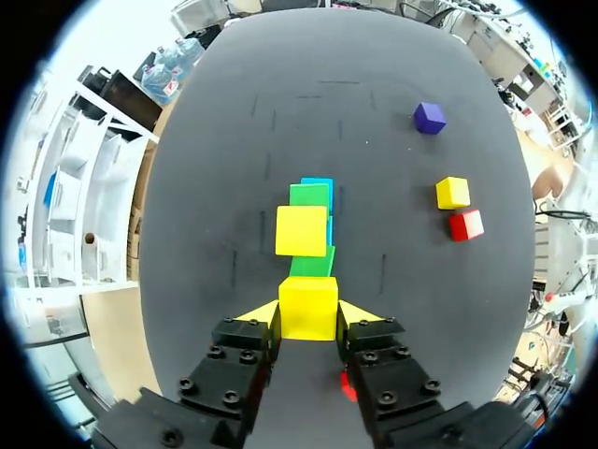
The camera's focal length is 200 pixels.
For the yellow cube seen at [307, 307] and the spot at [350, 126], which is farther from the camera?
the spot at [350, 126]
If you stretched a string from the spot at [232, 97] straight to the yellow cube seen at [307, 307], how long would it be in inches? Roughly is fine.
about 12 in
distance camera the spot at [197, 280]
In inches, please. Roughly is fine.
about 8 in
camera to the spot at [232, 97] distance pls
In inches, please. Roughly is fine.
about 9 in
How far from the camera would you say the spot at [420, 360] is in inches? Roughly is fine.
about 7 in
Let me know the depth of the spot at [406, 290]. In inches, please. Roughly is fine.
about 7 in
